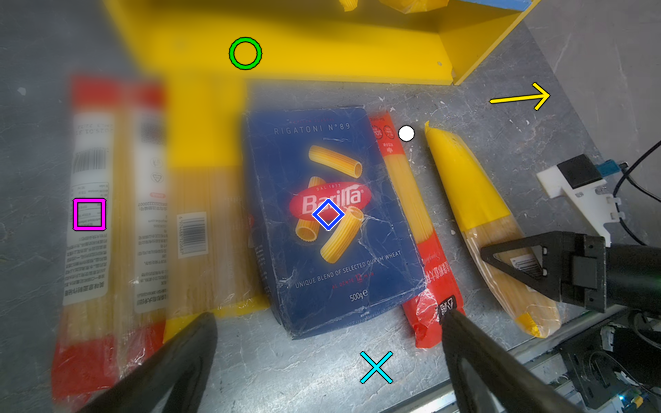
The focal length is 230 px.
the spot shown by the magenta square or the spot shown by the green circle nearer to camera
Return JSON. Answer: {"result": "spot shown by the magenta square"}
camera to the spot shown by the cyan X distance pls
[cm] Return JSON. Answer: {"result_cm": 25.2}
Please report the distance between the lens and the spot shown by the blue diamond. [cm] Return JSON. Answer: {"result_cm": 22.8}
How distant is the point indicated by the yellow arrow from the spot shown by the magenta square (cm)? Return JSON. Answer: {"result_cm": 81.1}
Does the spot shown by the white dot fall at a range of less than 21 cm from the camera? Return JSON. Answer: {"result": false}
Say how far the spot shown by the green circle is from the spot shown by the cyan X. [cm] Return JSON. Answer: {"result_cm": 40.5}
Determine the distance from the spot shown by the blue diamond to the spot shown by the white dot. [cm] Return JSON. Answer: {"result_cm": 22.2}
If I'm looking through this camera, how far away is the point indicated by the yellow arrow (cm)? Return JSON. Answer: {"result_cm": 52.7}
